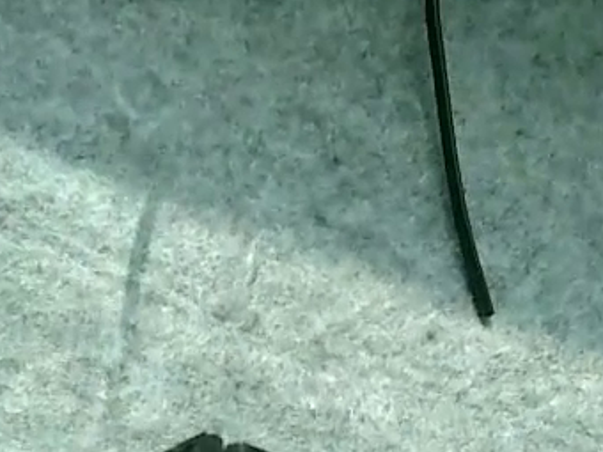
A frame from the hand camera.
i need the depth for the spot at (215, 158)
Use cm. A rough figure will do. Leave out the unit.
22

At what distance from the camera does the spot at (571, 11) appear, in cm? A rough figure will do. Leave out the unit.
25

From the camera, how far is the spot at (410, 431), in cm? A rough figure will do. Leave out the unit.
21

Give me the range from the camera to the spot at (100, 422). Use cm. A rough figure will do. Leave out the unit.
20

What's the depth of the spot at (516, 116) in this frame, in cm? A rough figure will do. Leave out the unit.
23

